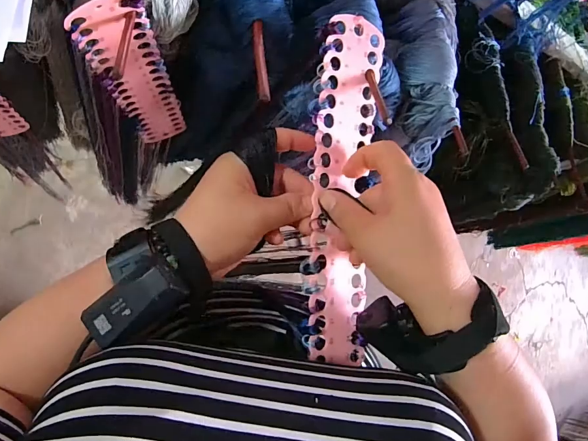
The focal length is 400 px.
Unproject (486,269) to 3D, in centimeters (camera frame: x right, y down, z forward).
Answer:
(106.1, 25.8, 201.4)

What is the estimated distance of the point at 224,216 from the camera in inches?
10.84

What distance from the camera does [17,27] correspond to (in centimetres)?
19.6

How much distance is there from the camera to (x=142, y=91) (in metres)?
0.369

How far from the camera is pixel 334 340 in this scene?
1.023 ft

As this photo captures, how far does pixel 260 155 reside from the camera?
30.2 centimetres

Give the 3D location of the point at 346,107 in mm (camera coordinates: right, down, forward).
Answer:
(44, -92, 318)

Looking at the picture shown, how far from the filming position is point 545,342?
2.203 meters

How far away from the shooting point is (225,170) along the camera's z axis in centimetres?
29.1

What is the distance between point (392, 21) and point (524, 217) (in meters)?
0.581

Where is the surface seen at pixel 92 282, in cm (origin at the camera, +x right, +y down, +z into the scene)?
(-14.2, 4.4, 25.7)

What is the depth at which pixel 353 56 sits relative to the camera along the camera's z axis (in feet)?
1.018

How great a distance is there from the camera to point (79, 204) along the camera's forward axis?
1187mm

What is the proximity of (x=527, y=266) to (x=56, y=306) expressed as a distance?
244.6cm

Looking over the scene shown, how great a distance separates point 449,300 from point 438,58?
0.252 m
